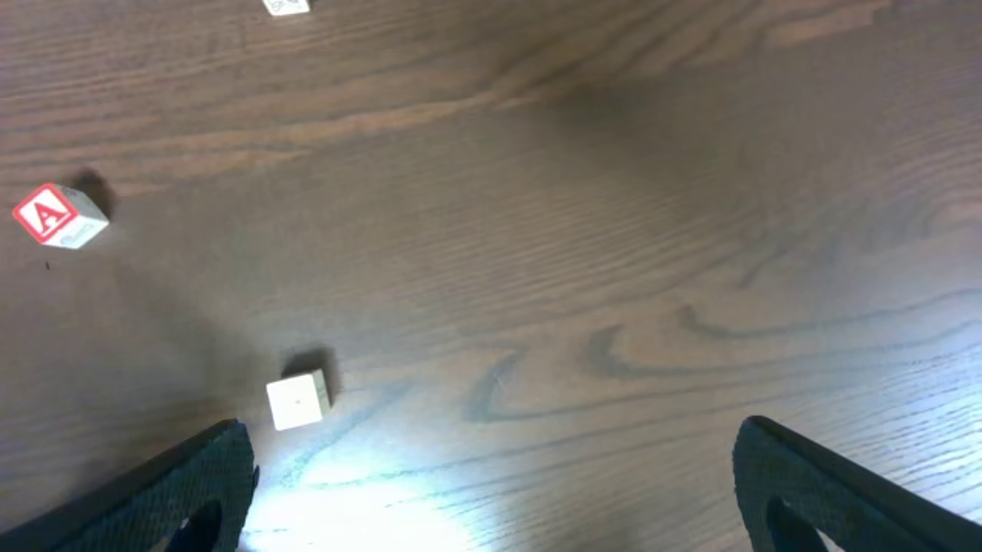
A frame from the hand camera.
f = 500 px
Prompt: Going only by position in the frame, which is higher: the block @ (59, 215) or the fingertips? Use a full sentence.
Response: The block @ (59, 215) is higher in the frame.

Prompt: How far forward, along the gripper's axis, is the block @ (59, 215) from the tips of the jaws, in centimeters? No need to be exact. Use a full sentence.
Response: The fingertips would draw level with the block @ (59, 215) after a forward move of 23 centimeters.

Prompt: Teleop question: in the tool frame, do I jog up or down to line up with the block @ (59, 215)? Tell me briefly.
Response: Move down.

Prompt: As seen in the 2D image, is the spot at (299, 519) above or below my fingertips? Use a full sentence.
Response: The spot at (299, 519) appears below the fingertips in the 2D image.

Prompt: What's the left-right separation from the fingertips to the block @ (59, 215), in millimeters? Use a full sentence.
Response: The side-to-side move that centers the gripper on the block @ (59, 215) is 276 millimeters left.

